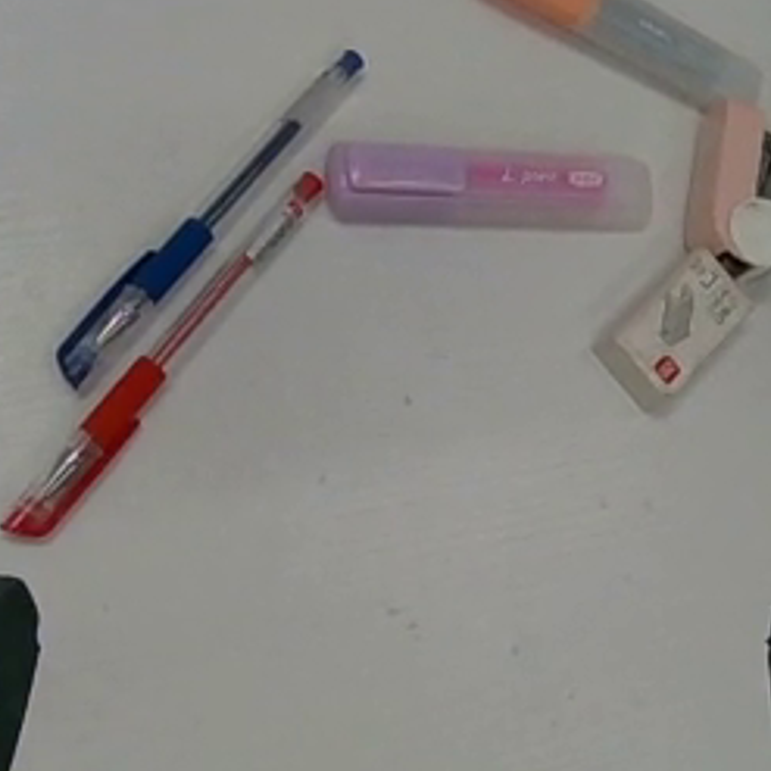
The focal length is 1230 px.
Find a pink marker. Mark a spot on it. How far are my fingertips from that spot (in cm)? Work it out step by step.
Where the fingertips would meet: at (394, 608), depth ≈ 14.9 cm
Pink marker: at (485, 182), depth ≈ 40.7 cm
Forward = object depth - fingertip depth = 40.7 - 14.9 = 25.8 cm
Right of the fingertips ≈ 2.1 cm
Down from the fingertips ≈ -11.2 cm
Total distance = √(forward² + right² + down²) = √(25.8² + 2.1² + (-11.2)²) = 28.2 cm
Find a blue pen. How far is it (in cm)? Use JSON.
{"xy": [210, 223], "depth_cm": 38.3}
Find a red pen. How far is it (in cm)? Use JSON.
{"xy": [163, 363], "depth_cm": 37.2}
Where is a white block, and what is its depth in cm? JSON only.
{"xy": [682, 332], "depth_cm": 42.2}
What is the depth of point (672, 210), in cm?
44.7
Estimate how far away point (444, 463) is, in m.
0.40
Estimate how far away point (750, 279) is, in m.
0.45
